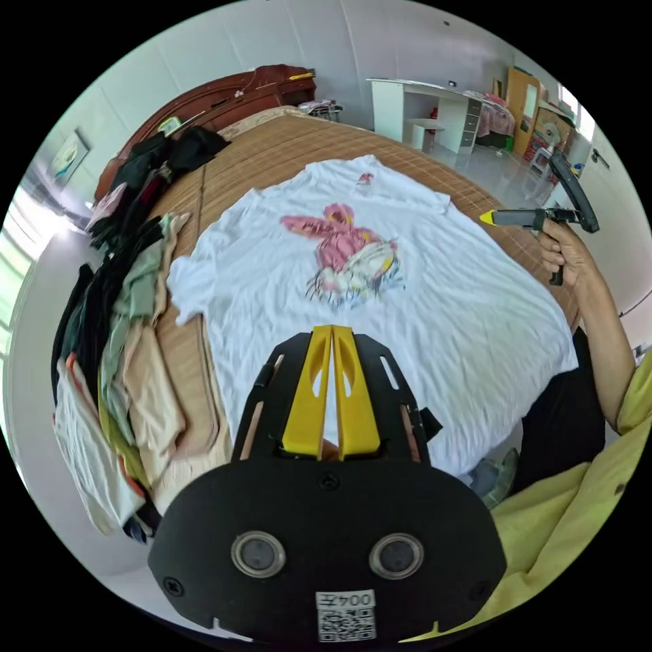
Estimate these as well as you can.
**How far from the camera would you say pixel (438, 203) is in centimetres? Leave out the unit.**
38.6

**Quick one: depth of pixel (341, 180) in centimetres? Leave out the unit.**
47.8

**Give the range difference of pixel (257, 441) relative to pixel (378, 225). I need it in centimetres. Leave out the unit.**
-34.1

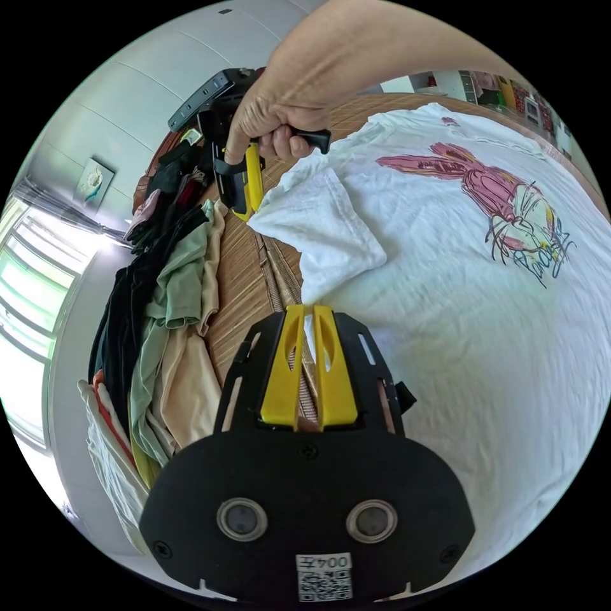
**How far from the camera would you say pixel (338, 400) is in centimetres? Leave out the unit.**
6.7

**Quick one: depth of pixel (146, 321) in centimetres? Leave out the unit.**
31.5

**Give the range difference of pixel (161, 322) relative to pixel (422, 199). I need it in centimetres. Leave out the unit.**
12.0

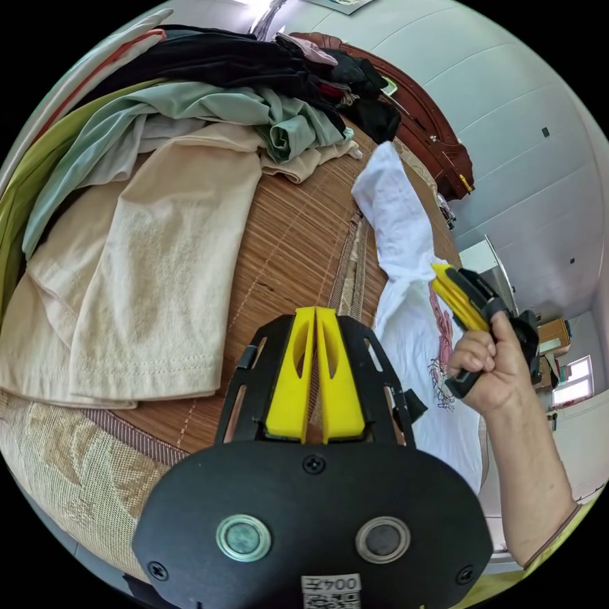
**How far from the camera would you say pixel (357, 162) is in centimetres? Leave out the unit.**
55.6

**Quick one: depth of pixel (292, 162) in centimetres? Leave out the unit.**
30.4

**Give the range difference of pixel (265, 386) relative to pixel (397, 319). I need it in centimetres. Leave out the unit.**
-24.1

